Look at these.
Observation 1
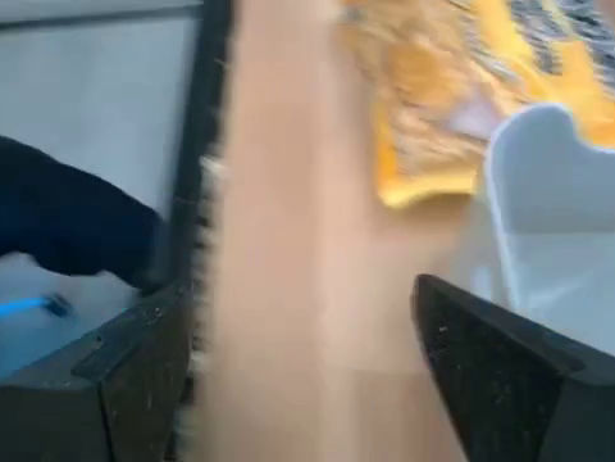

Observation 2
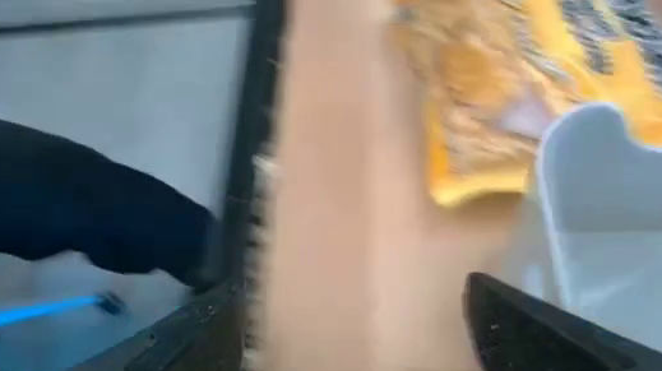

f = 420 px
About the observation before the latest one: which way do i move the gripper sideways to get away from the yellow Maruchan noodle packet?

Left.

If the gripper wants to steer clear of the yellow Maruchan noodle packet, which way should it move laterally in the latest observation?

Left.

